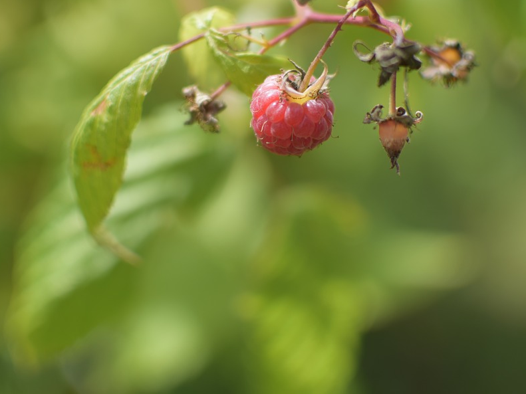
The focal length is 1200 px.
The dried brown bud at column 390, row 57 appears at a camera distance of 19.8 cm.
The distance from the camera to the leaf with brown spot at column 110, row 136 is 21.0 cm.
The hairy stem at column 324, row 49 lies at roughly 19.7 cm from the camera.
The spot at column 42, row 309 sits 27.7 cm from the camera.
